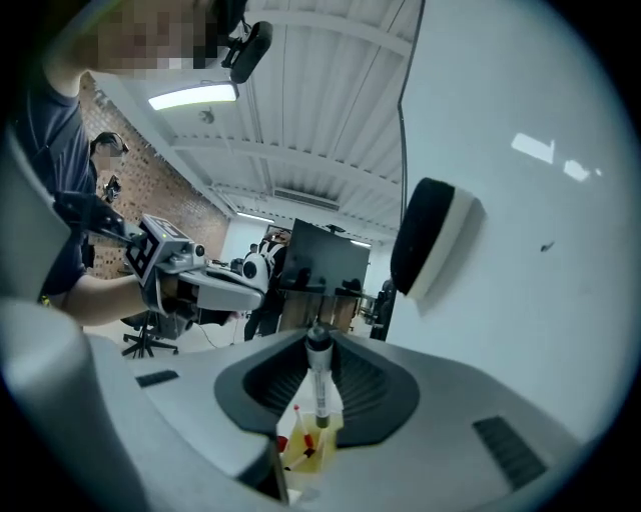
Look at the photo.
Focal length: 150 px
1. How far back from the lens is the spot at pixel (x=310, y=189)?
Roughly 3195 mm.
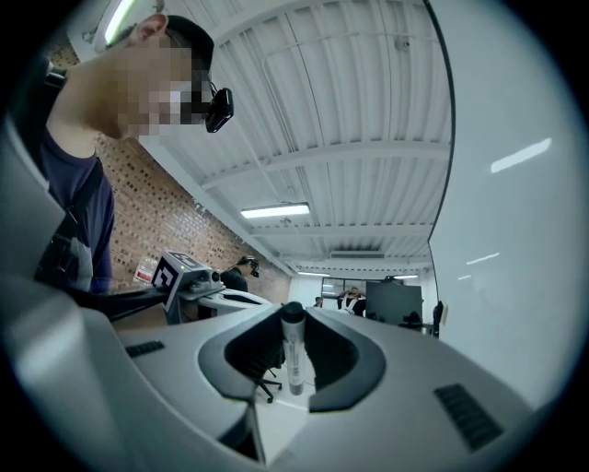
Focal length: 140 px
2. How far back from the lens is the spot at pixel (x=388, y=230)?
Roughly 2538 mm.
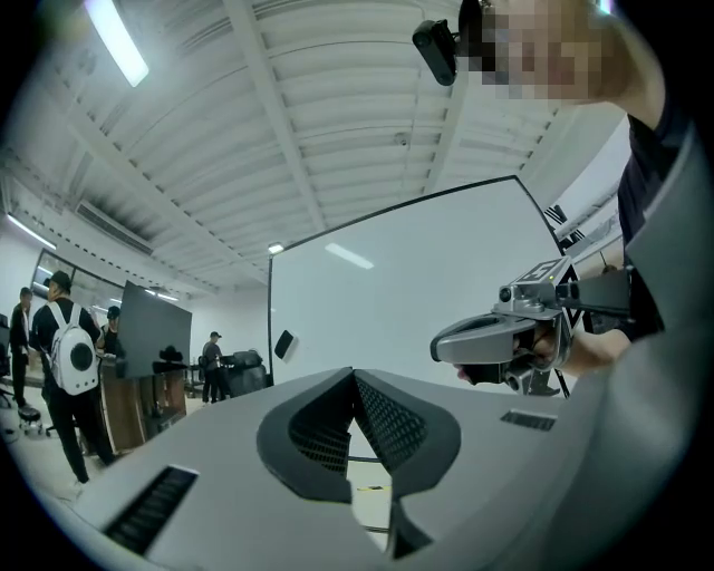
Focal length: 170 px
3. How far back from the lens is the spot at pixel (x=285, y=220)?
Roughly 2276 mm.
